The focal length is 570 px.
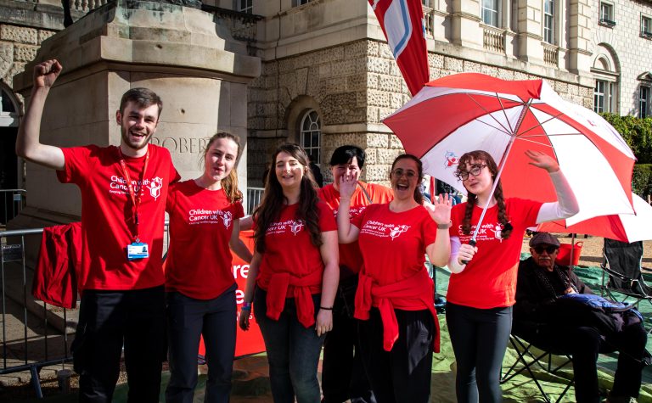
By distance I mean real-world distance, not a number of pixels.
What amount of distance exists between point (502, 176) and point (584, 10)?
74.0 ft

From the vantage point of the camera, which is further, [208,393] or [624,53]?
[624,53]

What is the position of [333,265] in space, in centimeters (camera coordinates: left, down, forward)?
(-4, 38, 338)

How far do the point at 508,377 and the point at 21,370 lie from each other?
3861 mm

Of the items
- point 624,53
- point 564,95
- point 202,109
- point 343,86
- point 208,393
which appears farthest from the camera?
point 624,53

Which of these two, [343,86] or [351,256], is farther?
[343,86]

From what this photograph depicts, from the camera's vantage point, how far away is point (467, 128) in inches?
167

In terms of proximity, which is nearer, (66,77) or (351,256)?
(351,256)

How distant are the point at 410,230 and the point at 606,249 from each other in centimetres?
568

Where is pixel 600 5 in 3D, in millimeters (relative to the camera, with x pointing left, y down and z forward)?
(-13867, -9902, 28578)

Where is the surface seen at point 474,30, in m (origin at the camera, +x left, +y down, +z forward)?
(-4.72, -5.47, 18.05)

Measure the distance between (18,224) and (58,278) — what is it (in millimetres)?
4979

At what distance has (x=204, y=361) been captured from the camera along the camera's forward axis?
468cm

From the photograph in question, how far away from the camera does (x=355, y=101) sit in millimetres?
15570

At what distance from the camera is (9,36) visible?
1537 cm

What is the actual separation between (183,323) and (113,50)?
3.27 m

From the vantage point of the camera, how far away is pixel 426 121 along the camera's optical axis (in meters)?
4.32

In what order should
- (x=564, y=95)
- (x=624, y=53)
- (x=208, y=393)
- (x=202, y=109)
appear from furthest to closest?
(x=624, y=53) → (x=564, y=95) → (x=202, y=109) → (x=208, y=393)

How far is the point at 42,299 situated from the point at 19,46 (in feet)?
48.5

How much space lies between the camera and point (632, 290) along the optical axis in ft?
24.8

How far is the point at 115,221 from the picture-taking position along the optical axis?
3.00 meters

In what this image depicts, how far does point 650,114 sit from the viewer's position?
103 ft

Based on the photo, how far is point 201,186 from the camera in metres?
3.45
